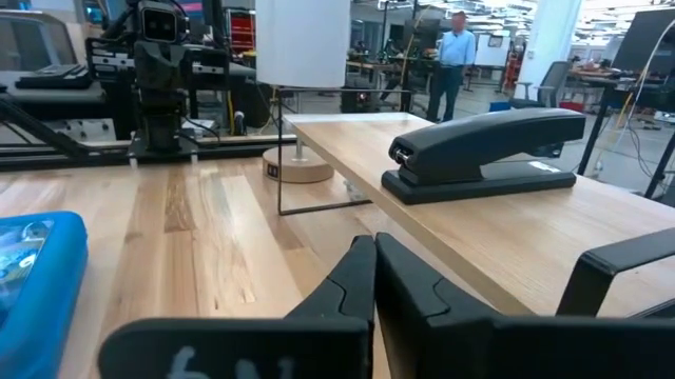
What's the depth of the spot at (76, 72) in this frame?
104.8cm
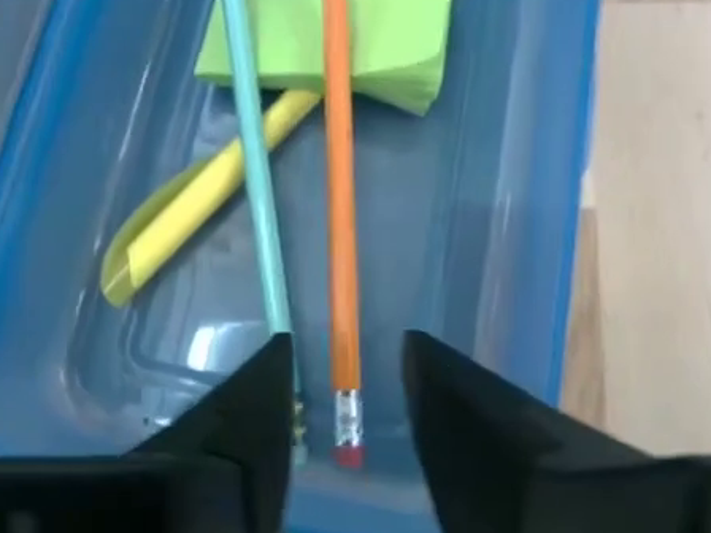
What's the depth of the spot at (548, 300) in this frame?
15.3cm
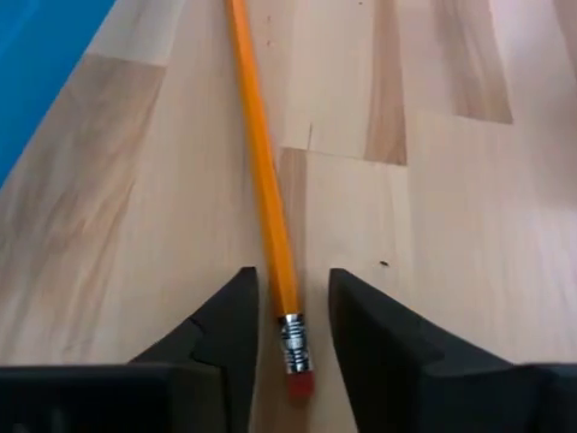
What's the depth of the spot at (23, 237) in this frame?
8.0cm
